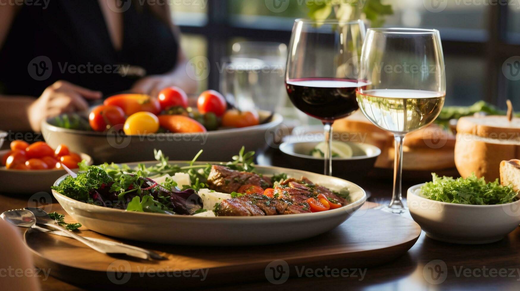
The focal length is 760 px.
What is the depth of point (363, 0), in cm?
110.6
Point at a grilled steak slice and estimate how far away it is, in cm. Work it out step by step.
Position in the image: (250, 206)
Opposite edges: (215, 209), (286, 205)
Size in pixels = √((286 − 215)² + (209 − 205)²) = 71 px
True size ≈ 6.9 cm
Depth = focal length × true size / size in pixels = 760 × 6.9 / 71 = 73.9 cm
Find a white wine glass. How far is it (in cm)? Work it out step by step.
Position in the image: (402, 87)
Opposite edges: (395, 212), (403, 28)
Size in pixels = √((403 − 395)² + (212 − 28)²) = 184 px
True size ≈ 19.3 cm
Depth = focal length × true size / size in pixels = 760 × 19.3 / 184 = 79.7 cm
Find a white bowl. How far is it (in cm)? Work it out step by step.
Position in the image: (216, 226)
Opposite edges: (70, 216), (364, 200)
Size in pixels = √((364 − 70)² + (216 − 200)²) = 294 px
True size ≈ 27.1 cm
Depth = focal length × true size / size in pixels = 760 × 27.1 / 294 = 70.1 cm
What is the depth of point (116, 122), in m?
1.081
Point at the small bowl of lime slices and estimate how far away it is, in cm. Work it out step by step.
Position in the image: (342, 157)
Opposite edges: (279, 149), (374, 161)
Size in pixels = √((374 − 279)² + (161 − 149)²) = 96 px
True size ≈ 12.0 cm
Depth = focal length × true size / size in pixels = 760 × 12.0 / 96 = 95.0 cm
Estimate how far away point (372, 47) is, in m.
0.799
